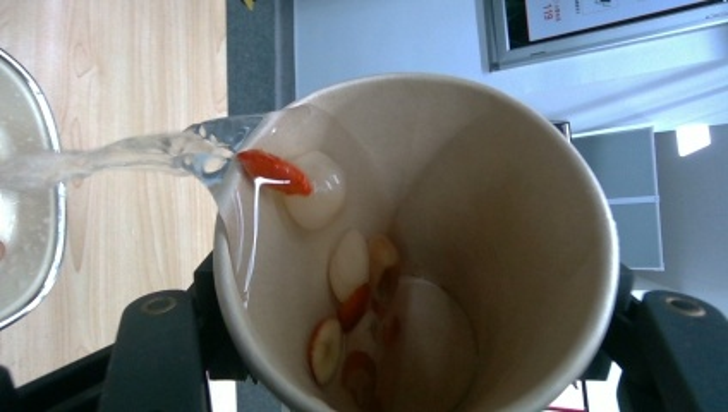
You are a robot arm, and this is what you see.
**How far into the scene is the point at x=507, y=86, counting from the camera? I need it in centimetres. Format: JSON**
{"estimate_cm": 133}

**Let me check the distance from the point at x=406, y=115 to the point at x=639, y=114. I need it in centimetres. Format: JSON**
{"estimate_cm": 191}

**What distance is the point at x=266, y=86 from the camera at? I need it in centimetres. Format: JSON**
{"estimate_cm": 159}

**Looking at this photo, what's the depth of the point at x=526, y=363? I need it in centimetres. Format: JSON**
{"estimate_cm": 8}

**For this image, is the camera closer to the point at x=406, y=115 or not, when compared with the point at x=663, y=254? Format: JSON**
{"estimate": true}

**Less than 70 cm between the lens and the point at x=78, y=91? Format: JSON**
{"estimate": true}

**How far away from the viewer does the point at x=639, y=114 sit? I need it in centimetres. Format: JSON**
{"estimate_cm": 157}

